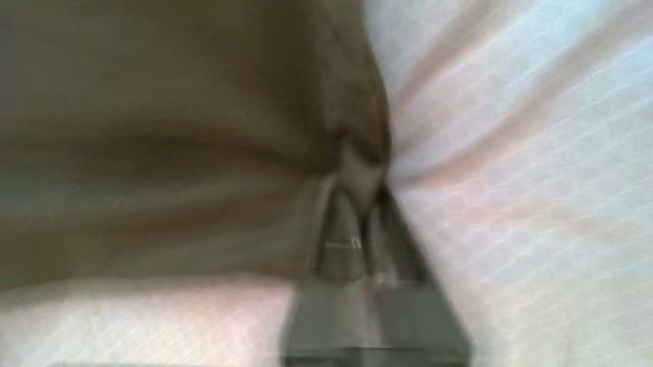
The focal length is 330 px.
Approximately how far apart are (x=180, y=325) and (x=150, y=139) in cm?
9.0

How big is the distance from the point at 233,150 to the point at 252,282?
0.198ft

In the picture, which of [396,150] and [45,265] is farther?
[45,265]

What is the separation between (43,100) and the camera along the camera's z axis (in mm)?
155

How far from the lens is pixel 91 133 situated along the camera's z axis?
15.9 centimetres

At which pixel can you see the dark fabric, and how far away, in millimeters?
[153,127], 151 millimeters

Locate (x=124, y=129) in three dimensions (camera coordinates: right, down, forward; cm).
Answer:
(-9.7, -2.6, 15.5)

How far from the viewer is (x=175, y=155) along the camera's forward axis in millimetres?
153

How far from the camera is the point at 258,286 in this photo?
146 millimetres

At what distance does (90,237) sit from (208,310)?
0.240 feet

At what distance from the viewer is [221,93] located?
0.143 meters

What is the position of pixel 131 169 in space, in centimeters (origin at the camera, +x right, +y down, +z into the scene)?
(-9.5, -0.7, 15.8)

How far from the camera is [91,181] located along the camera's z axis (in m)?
0.162

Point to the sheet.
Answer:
[510, 153]

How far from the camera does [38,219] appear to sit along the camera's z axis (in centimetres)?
16.6

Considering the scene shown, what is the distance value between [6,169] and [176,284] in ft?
0.347

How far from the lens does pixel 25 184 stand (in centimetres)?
16.5
